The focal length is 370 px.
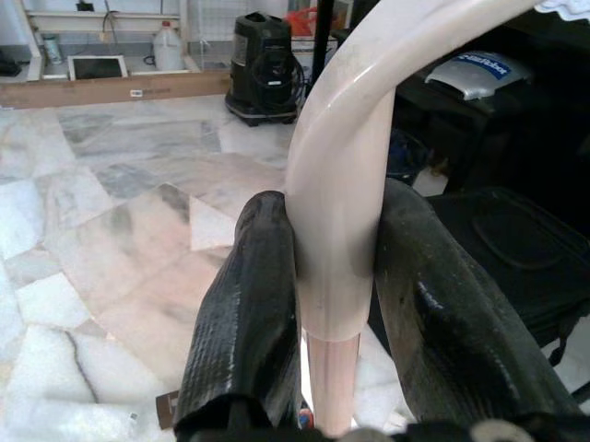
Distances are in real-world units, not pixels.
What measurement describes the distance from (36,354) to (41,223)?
0.417 metres

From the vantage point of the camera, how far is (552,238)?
87.7 centimetres

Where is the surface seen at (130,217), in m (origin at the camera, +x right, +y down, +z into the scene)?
(-0.480, 0.010, 1.088)

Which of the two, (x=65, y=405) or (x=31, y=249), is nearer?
(x=65, y=405)

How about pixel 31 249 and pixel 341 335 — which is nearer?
pixel 341 335

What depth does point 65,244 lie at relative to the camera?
98.8 centimetres

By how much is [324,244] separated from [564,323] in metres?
0.942

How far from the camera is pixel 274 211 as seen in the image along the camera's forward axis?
0.083m

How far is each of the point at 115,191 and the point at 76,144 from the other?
344 millimetres

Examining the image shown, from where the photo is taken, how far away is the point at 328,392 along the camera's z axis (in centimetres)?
13.4

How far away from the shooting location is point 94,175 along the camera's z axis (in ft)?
4.029

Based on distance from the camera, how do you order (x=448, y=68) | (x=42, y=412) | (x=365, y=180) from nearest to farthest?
(x=365, y=180) → (x=42, y=412) → (x=448, y=68)

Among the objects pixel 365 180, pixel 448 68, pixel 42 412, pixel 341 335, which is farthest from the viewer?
pixel 448 68

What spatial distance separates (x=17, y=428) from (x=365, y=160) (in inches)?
34.22

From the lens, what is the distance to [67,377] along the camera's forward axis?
0.737 m

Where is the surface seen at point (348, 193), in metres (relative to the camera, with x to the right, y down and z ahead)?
(0.011, -0.004, 0.073)

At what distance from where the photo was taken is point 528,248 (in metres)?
0.846

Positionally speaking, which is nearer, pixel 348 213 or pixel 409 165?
pixel 348 213

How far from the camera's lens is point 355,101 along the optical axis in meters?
0.061

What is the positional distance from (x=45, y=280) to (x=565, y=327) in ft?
3.914

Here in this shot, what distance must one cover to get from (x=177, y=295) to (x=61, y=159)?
74.5 centimetres

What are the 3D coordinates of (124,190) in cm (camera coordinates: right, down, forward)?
(-54.1, -7.8, 118.5)

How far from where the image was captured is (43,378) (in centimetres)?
73.3
